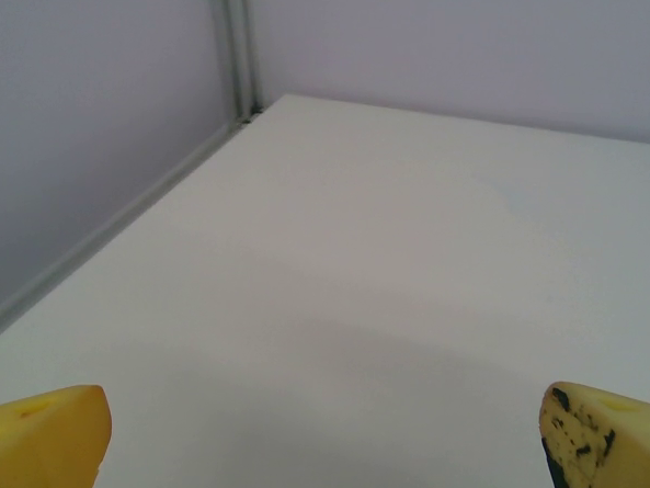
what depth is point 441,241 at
Around 0.30 m.

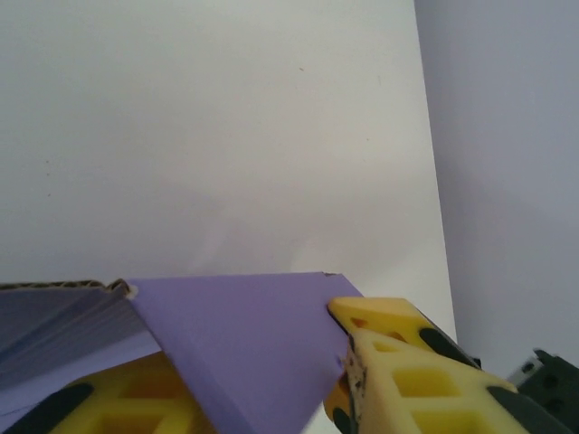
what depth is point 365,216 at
Around 0.42 m.

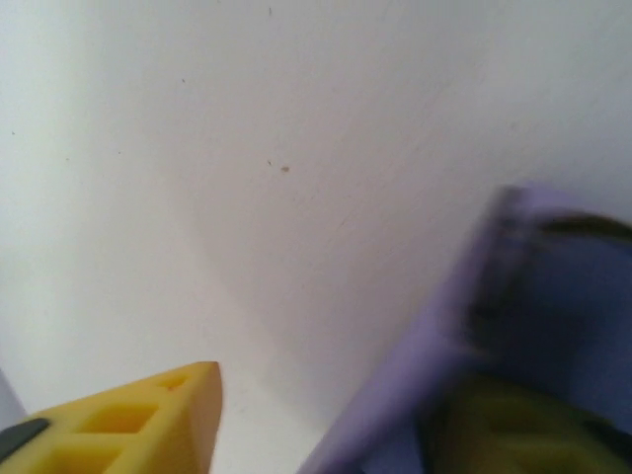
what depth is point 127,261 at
Around 0.17 m.

